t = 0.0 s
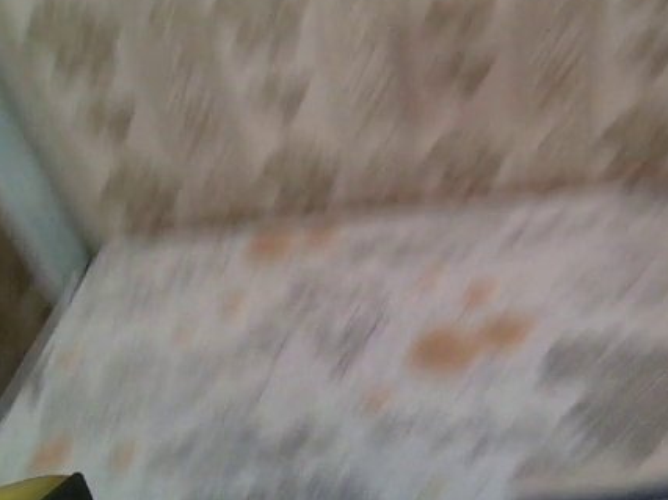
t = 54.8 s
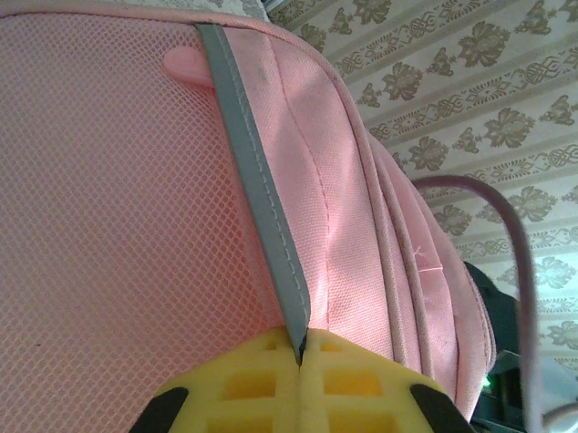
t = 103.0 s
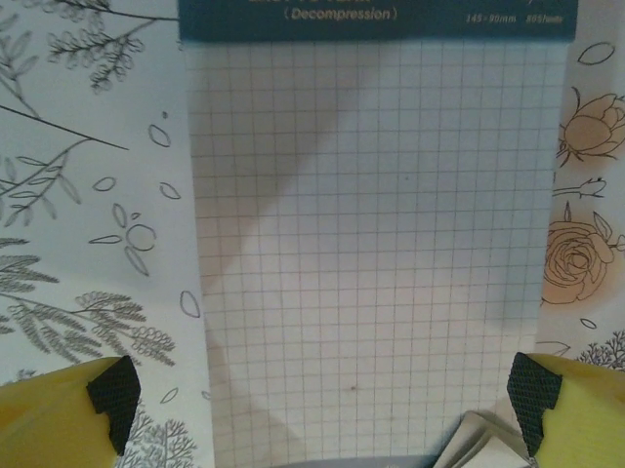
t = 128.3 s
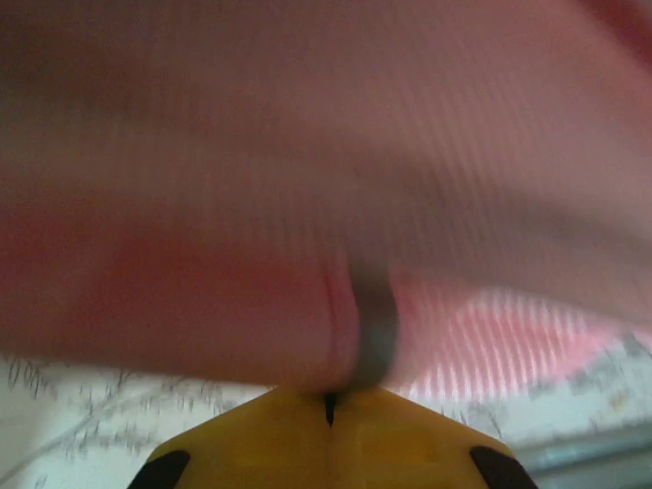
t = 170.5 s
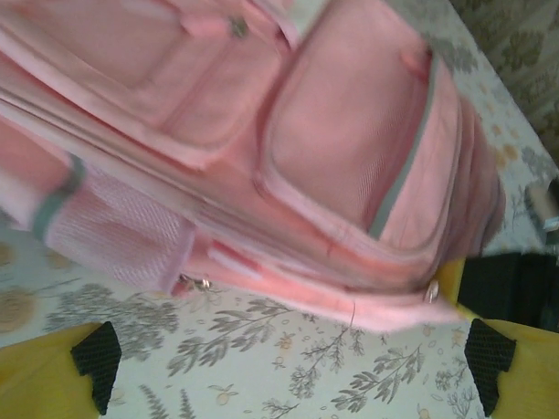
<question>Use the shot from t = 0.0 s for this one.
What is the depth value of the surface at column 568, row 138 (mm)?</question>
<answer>487 mm</answer>
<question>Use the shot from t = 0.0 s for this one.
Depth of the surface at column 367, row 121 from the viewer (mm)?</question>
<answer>492 mm</answer>
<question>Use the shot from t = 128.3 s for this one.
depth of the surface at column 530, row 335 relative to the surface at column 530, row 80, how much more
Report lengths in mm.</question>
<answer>36 mm</answer>
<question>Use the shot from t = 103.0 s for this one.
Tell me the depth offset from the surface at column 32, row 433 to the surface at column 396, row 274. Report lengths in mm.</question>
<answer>50 mm</answer>
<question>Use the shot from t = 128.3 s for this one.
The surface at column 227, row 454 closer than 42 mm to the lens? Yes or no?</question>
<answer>no</answer>
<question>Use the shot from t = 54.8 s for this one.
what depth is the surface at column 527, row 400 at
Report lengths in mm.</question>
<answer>256 mm</answer>
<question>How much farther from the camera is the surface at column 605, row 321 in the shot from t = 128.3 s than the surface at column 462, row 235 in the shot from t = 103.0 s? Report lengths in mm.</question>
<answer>84 mm</answer>
